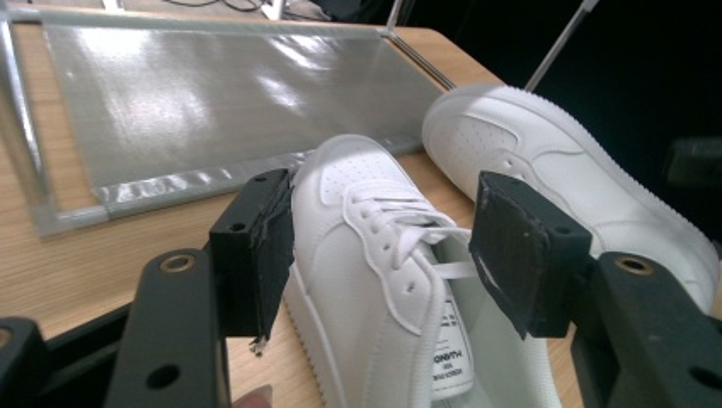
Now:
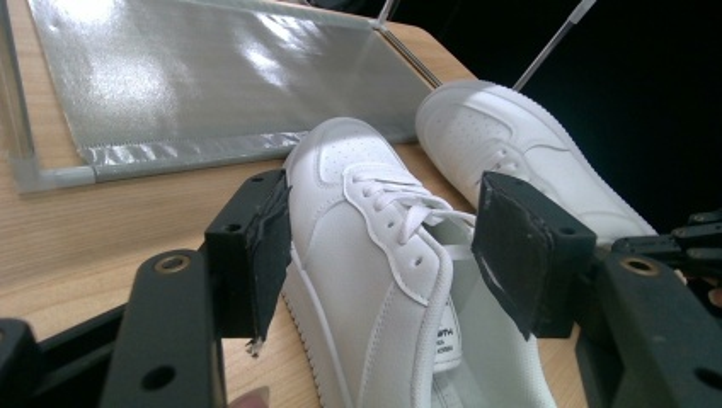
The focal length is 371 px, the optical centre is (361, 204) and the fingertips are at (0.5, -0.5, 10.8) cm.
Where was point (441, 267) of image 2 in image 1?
[433, 294]
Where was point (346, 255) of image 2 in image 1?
[345, 279]
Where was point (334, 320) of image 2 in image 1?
[336, 347]
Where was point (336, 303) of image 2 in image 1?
[336, 329]
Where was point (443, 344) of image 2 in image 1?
[451, 367]
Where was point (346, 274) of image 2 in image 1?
[345, 299]
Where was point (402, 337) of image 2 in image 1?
[397, 369]
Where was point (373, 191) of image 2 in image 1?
[371, 211]
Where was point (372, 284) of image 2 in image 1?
[369, 310]
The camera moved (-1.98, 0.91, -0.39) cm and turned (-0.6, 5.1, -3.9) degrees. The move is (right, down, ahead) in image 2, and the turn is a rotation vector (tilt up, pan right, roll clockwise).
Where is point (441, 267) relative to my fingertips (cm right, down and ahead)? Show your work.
Match in image 1: (433, 294)
Lens distortion: small
Without the rotation = (433, 294) rotated by (0.6, -5.1, 3.9) degrees = (393, 292)
Parallax in x = 393 - 441 = -48 px
Pixels from centre = 393 - 361 = 32 px
Depth = (focal length * move right - pixels from centre * move ahead) / parallax = (371 * (-1.98) - 32 * (-0.39)) / (-48) = (-734.58 - (-12.48)) / (-48) = -722.1 / (-48) = 15.0 cm
Right of the camera = (x - centre x) * depth / focal length = (441 - 361) * 15.0 / 371 = 3.2 cm
Down from the camera = (y - centre y) * depth / focal length = (267 - 204) * 15.0 / 371 = 2.5 cm
Offset = (right, down, depth) - fingertips = (3.2, 2.5, 15.0) - (0.5, -0.5, 10.8) = (2.7, 3.0, 4.2) cm
Is that point where the fingertips would close? no
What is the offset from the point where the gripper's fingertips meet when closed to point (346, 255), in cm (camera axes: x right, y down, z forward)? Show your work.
Match in image 1: (345, 279)
Lens distortion: small
Without the rotation = (345, 279) rotated by (0.6, -5.1, 3.9) degrees = (307, 273)
Parallax in x = 307 - 346 = -39 px
Pixels from centre = 307 - 361 = -54 px
Depth = (focal length * move right - pixels from centre * move ahead) / parallax = (371 * (-1.98) - (-54) * (-0.39)) / (-39) = (-734.58 - 21.06) / (-39) = -755.64 / (-39) = 19.4 cm
Right of the camera = (x - centre x) * depth / focal length = (346 - 361) * 19.4 / 371 = -0.8 cm
Down from the camera = (y - centre y) * depth / focal length = (255 - 204) * 19.4 / 371 = 2.7 cm
Offset = (right, down, depth) - fingertips = (-0.8, 2.7, 19.4) - (0.5, -0.5, 10.8) = (-1.3, 3.2, 8.6) cm
Is that point where the fingertips would close? no
